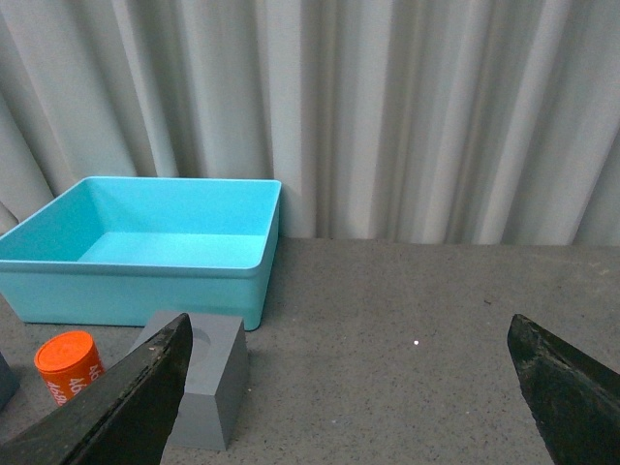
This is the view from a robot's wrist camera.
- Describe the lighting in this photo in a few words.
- Soft, even lighting
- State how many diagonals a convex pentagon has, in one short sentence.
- A convex pentagon has five diagonals.
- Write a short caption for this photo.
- Robot gripper above a tabletop with objects
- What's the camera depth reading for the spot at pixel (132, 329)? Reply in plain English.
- 46.4 cm from the camera.
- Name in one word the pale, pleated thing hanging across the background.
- Curtain
